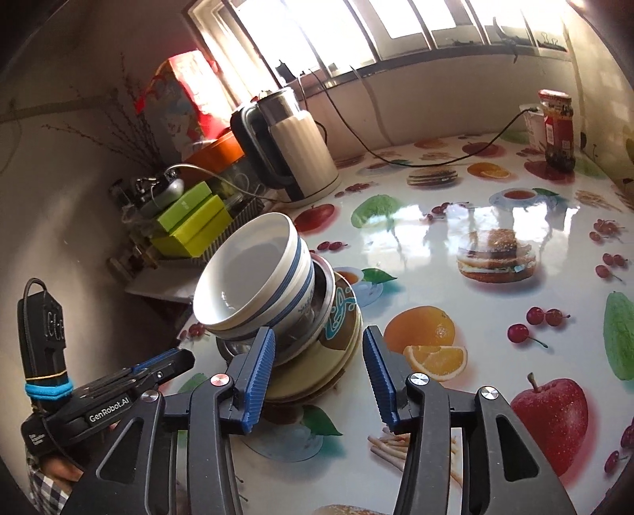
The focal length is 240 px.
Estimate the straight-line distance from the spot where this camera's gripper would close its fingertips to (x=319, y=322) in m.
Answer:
0.049

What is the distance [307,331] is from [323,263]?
65 mm

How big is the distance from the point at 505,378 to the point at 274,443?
199 millimetres

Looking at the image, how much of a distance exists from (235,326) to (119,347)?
108.1 centimetres

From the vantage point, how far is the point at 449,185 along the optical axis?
1.069 feet

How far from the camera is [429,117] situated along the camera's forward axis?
45.7 centimetres

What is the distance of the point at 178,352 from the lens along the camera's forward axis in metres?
0.171

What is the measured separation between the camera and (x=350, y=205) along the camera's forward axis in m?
0.402

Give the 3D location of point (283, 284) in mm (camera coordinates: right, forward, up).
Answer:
(-21, 158, -10)

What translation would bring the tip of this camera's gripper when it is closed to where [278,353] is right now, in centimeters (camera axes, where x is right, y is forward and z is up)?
(-2.9, 4.4, -2.7)

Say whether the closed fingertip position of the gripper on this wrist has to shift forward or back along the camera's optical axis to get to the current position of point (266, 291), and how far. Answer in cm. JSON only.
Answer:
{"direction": "forward", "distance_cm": 2.0}

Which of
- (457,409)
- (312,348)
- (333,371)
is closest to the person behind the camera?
(457,409)

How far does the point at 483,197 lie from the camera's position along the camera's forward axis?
10.73 inches

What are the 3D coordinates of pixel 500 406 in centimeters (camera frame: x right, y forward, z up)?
(6.0, 5.3, -4.5)

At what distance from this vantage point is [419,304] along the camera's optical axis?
21.5 cm

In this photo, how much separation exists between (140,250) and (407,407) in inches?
38.23

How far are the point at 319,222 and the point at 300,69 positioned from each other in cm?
47.6

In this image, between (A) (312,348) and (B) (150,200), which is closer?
(A) (312,348)

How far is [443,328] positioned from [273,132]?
411 millimetres

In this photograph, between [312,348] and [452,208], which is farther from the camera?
[452,208]

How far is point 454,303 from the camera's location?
19.7cm

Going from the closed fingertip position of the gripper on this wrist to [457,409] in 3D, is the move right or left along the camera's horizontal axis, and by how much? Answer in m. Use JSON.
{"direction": "right", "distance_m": 0.046}

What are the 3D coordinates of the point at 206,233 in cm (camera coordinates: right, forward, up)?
(-25.3, 51.5, 8.2)

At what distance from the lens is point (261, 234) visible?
0.728ft

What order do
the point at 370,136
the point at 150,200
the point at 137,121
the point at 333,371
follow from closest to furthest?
the point at 333,371 < the point at 150,200 < the point at 370,136 < the point at 137,121

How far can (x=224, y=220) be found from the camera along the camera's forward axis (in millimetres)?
550

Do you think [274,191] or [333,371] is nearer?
[333,371]
